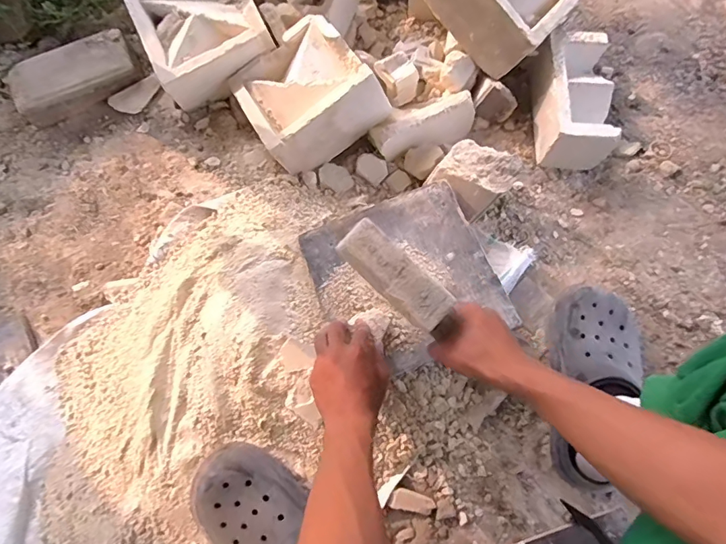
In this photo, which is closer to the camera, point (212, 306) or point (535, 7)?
point (212, 306)

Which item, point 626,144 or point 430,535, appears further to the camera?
point 626,144

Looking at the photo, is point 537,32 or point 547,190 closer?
point 537,32

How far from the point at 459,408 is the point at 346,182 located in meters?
0.396

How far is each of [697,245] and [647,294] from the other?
12.6 cm

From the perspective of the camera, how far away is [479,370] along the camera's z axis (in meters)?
0.475

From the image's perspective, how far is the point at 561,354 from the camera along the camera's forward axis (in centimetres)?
62.6

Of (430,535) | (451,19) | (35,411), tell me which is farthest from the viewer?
(451,19)

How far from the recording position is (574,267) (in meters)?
0.721

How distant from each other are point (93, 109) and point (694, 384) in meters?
0.988

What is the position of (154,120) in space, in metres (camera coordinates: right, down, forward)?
(-0.367, -0.267, 0.816)

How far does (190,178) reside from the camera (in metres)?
0.785

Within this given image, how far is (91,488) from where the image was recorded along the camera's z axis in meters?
0.620

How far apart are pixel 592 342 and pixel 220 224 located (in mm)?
564

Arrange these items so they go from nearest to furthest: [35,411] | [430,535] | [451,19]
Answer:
[430,535], [35,411], [451,19]

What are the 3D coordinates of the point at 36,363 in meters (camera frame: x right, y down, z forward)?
(-0.483, 0.136, 0.692)

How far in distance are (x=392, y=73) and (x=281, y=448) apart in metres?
0.610

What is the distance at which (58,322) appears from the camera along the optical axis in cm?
73.1

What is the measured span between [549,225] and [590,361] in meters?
0.251

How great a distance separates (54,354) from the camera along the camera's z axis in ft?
2.296

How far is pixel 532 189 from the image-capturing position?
76.9 cm

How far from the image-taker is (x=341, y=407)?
50.3 centimetres

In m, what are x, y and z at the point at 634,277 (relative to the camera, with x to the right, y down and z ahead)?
(0.422, 0.008, 0.702)
